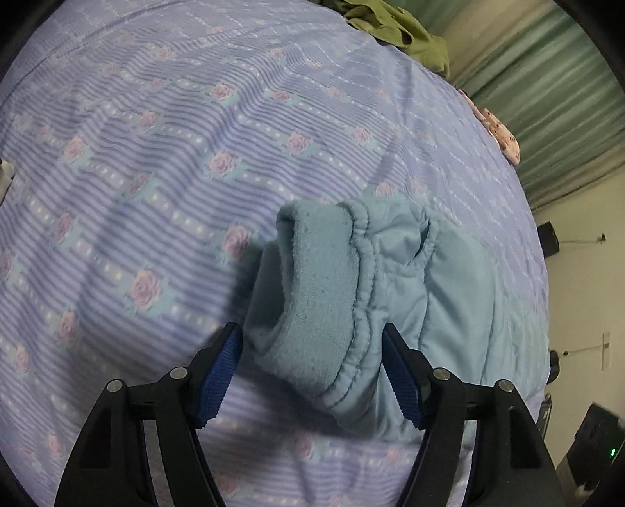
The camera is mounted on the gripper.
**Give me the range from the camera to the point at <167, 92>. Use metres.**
Approx. 0.141 m

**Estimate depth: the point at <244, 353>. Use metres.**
Approx. 0.128 m

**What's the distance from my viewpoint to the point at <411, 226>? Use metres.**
Approx. 0.128 m

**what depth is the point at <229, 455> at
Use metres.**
Approx. 0.103 m

